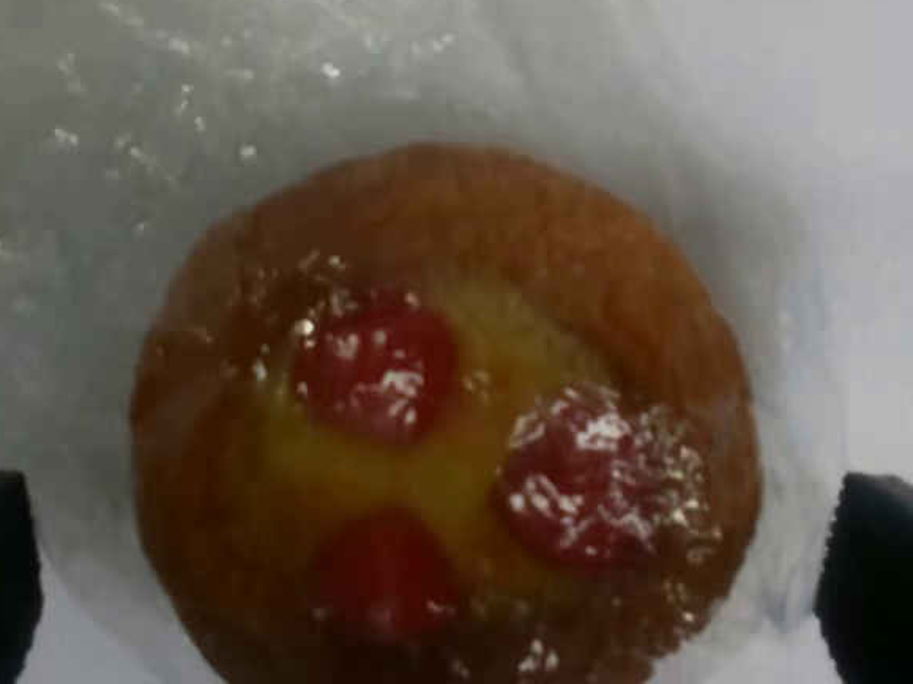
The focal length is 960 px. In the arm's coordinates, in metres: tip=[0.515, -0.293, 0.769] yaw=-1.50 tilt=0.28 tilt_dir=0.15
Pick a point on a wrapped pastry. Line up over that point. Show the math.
Wrapped pastry: pixel (448, 416)
Spot straight below the gripper: (431, 545)
Error right in the image ≈ 0.001 m
Error up in the image ≈ 0.019 m
Image right, in the arm's axes = (cos(yaw), sin(yaw)) = (cos(-1.50), sin(-1.50)) = (0.071, -0.997)
Image up, in the arm's axes = (-sin(yaw), cos(yaw)) = (0.997, 0.071)
Move = error right × image right + error up × image up = 0.001 × (0.071, -0.997) + 0.019 × (0.997, 0.071) = (0.019, 0.000) m
Goal = tip + move = (0.515, -0.293) + (0.019, 0.000) = (0.534, -0.293) m
Distance to move = √(0.019² + 0.000²) = 0.019 m
Lined up already (within 0.02 m)? 0.019 < 0.02, so yes
